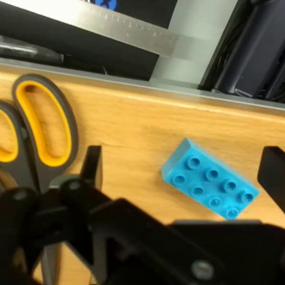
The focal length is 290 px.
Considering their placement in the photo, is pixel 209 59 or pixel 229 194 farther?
pixel 209 59

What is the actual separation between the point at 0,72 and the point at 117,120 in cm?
8.8

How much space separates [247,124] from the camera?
0.719ft

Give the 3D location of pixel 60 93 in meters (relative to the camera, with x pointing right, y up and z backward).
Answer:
(-0.056, 0.033, -0.197)

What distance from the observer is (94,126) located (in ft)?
0.705

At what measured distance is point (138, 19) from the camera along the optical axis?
0.294m

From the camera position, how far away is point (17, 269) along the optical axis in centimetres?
7.5

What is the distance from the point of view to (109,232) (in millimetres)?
88

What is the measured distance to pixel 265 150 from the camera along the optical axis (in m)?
0.159

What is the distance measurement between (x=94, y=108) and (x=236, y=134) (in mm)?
108

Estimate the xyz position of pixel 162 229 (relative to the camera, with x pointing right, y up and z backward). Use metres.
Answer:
(0.006, -0.025, -0.083)

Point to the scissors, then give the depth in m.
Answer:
(48, 170), 0.215 m

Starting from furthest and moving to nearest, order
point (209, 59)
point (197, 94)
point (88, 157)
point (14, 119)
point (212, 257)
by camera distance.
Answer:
point (209, 59) → point (197, 94) → point (14, 119) → point (88, 157) → point (212, 257)

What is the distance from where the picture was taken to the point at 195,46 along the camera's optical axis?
344 mm

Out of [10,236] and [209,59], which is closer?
[10,236]

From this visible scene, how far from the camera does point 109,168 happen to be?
0.229 m

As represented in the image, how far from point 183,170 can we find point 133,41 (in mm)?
159

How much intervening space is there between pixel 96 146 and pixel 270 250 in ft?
0.310

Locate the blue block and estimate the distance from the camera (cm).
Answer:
[209, 180], 21.3 cm
